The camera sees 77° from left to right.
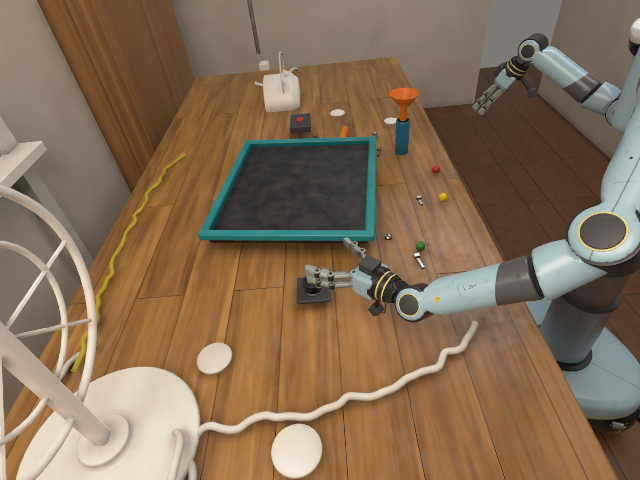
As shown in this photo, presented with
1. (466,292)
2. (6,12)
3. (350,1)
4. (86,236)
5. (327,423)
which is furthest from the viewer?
(350,1)

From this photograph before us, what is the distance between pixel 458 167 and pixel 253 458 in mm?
2474

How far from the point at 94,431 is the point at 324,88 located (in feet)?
6.179

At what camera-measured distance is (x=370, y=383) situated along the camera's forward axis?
2.882ft

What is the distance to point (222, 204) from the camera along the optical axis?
1.329m

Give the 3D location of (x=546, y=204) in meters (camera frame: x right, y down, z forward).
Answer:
(1.360, -0.213, 2.417)

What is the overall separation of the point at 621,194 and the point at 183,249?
3.652 ft

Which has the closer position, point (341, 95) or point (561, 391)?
point (561, 391)

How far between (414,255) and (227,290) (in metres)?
0.534

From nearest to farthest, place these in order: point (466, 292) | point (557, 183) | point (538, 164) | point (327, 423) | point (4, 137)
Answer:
1. point (466, 292)
2. point (327, 423)
3. point (4, 137)
4. point (557, 183)
5. point (538, 164)

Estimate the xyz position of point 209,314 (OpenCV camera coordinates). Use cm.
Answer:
(-29.2, 19.7, 106.5)

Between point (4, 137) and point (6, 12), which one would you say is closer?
point (4, 137)

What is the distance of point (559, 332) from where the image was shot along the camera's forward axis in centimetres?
129.8

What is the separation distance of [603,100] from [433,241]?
23.88 inches

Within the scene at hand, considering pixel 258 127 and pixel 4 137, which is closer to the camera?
pixel 4 137

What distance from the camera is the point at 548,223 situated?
229.1 cm

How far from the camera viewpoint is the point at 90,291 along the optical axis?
784mm

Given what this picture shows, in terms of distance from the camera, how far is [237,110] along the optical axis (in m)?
2.045

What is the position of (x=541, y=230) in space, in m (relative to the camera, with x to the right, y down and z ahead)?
(1.240, -0.053, 2.254)

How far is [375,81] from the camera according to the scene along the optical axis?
2.165 meters

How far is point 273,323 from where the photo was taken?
1024 millimetres

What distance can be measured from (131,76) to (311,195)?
137.3 centimetres

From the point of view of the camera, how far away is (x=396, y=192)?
139.5cm
